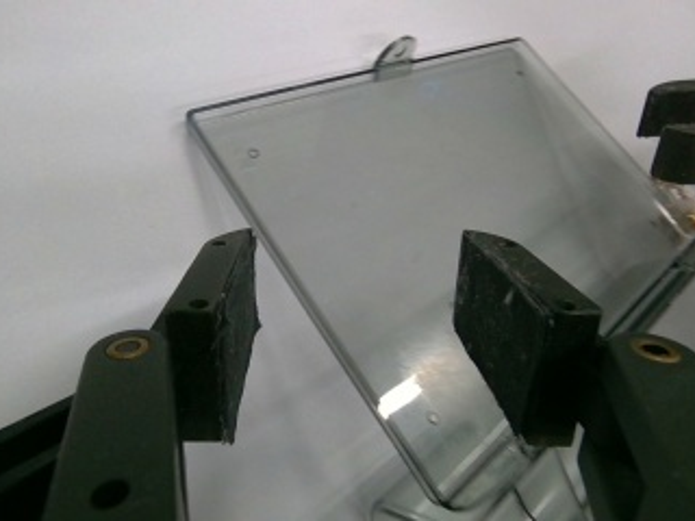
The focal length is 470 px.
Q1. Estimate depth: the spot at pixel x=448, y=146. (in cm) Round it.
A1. 20

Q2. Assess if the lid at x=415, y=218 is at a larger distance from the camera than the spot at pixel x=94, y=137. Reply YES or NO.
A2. YES

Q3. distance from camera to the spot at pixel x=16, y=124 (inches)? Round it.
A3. 4

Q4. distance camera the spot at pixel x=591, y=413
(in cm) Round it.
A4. 6

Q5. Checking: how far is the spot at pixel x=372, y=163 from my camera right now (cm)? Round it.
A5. 17

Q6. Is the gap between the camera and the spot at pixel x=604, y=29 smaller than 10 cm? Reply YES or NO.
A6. NO

